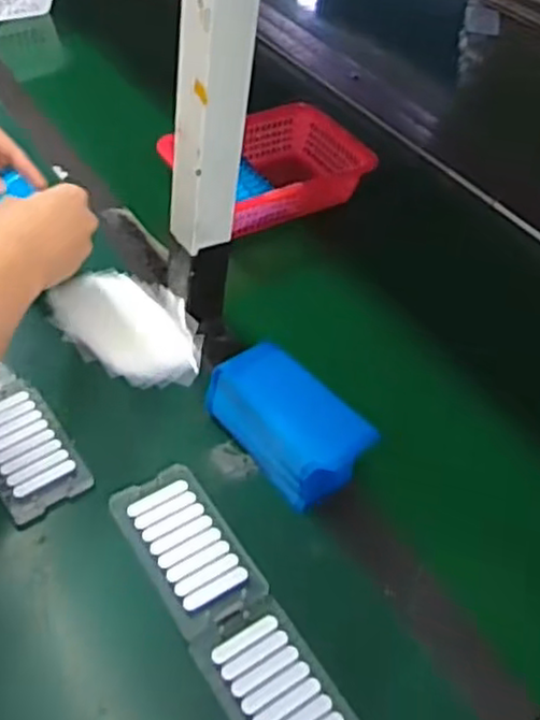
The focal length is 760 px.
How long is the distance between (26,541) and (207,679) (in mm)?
166

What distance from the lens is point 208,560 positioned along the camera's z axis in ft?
1.87

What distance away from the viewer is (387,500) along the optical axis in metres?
0.67

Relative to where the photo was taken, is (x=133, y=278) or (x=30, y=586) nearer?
(x=30, y=586)

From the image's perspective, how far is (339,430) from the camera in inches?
23.44

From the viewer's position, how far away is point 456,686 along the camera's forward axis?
541mm

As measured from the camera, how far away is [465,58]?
1664mm

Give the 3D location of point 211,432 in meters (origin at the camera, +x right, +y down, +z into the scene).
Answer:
(-0.051, 0.062, 0.661)

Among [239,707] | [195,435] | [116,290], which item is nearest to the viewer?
[239,707]

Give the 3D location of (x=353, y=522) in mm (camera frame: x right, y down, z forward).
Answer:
(63, 125, 610)

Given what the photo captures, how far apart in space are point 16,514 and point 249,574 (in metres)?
0.18

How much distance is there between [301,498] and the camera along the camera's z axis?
612mm

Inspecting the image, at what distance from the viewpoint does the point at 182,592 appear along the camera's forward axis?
0.55 meters

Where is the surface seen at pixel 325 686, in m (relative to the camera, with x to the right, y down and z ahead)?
(0.035, 0.212, 0.523)

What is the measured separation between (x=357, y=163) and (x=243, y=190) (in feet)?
0.47

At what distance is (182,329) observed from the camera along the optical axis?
2.371ft

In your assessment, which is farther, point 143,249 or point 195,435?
point 143,249

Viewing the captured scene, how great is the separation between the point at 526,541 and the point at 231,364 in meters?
0.26

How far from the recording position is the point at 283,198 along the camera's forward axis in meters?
0.85

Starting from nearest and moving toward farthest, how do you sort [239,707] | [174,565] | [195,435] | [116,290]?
[239,707] < [174,565] < [195,435] < [116,290]

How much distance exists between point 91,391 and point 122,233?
8.82 inches

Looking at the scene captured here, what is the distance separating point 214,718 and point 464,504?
252 mm

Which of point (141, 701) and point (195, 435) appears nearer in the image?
point (141, 701)
